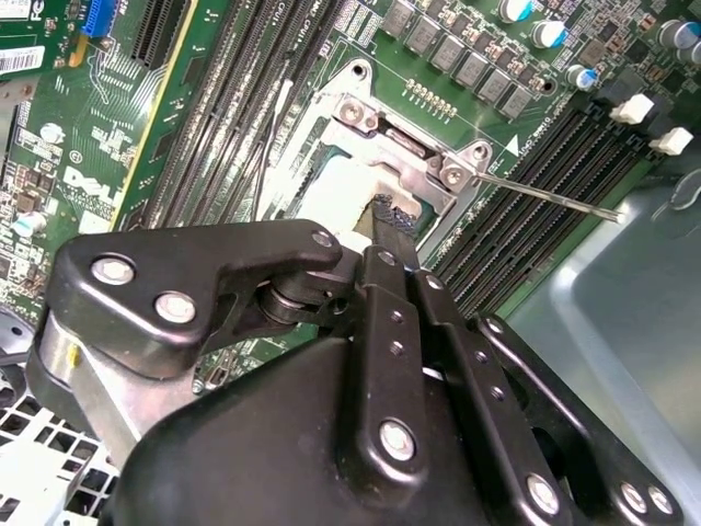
### Need depth of the spot at pixel (655, 98) from the camera. I need it in meters. Roughly is fine.
I'd estimate 0.15 m.

### Now determine: the spot at pixel (237, 419) or the spot at pixel (68, 128), which is farther from the camera?
The spot at pixel (68, 128) is further.

### Could you estimate how far the spot at pixel (414, 286) is from the camera? I need it in meters. Roughly is fine.
Maybe 0.12 m.

### Which is further off, the spot at pixel (397, 384) or the spot at pixel (467, 102)?
I think the spot at pixel (467, 102).

### Measure the spot at pixel (397, 384) to the spot at pixel (467, 102), straight line. I need it in meters. Roughly is fine.
Roughly 0.12 m in a straight line.

### How far is the spot at pixel (595, 289) from where the picture was taken? I need it in meters. Roughly is fine.
I'd say 0.17 m.

### Tell me how far it is between the spot at pixel (595, 289) and the spot at pixel (655, 98). I need it in meters. Roughly is fine.
They're about 0.07 m apart.

